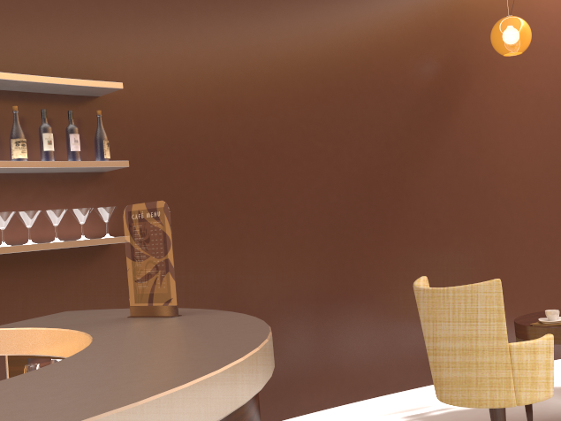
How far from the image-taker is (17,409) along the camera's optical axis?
1440 mm

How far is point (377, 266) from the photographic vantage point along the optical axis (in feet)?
18.9

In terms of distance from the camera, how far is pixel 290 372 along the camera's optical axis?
5.34 m

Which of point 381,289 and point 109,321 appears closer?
point 109,321

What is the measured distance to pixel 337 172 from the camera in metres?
5.64

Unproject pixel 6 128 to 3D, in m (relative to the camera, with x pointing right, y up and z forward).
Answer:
(-1.45, 0.44, 4.24)

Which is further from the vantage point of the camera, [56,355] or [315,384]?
[315,384]

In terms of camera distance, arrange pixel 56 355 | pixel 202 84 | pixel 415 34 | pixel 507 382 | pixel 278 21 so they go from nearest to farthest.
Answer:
pixel 56 355, pixel 507 382, pixel 202 84, pixel 278 21, pixel 415 34

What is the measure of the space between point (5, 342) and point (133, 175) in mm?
1915

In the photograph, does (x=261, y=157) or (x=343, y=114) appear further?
(x=343, y=114)

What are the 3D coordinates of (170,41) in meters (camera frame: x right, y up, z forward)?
(-0.70, 1.08, 4.99)

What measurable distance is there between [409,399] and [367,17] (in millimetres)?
2897

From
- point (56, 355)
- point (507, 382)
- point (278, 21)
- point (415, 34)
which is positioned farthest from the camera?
point (415, 34)

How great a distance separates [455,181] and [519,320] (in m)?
1.60

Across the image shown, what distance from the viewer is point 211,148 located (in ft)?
16.8

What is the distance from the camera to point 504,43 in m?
5.58

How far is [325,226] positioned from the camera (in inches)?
219

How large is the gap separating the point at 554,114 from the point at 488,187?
93 cm

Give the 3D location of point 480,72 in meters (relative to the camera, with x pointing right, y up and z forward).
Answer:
(1.62, 1.12, 6.23)

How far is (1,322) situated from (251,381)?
8.94 ft

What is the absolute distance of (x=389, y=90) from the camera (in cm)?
589

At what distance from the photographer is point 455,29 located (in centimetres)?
616

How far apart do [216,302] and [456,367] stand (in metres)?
1.65
